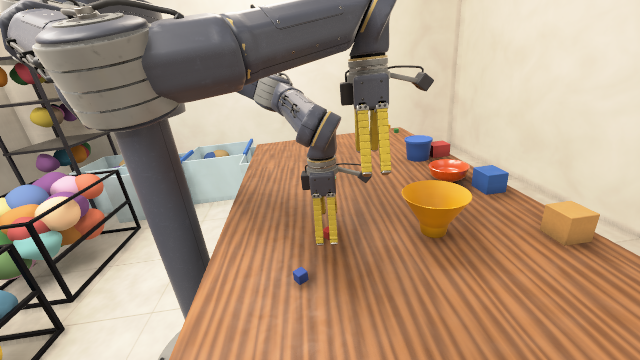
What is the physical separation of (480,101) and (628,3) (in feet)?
4.63

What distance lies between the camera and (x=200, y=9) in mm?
2907

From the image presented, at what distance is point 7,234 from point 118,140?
154.5 centimetres

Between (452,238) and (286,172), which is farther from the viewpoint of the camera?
(286,172)

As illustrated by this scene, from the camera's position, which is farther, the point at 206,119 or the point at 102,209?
the point at 206,119

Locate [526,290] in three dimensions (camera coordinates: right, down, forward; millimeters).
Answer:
(350, 187, 478)

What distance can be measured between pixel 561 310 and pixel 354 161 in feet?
2.69

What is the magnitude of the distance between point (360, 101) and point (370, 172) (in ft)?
0.37

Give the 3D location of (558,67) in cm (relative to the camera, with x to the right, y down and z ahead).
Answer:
(177.4, -83.7, 210.0)

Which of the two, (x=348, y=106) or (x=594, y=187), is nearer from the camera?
(x=594, y=187)

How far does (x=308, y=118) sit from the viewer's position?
1.777ft

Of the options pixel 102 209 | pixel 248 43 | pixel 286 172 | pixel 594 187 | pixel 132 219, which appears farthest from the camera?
pixel 102 209

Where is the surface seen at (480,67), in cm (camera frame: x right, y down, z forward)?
(168.0, -117.8, 295.6)

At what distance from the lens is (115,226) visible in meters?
2.54

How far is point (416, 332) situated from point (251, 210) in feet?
1.87

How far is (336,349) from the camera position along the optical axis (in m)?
0.41

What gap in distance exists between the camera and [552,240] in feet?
1.94

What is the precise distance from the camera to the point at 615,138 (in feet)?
5.85

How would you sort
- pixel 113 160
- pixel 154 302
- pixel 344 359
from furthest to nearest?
pixel 113 160 > pixel 154 302 > pixel 344 359

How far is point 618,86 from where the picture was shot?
173.1 centimetres

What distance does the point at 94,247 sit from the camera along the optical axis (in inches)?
88.32

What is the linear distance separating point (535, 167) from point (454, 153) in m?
1.06

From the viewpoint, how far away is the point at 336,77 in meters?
3.29
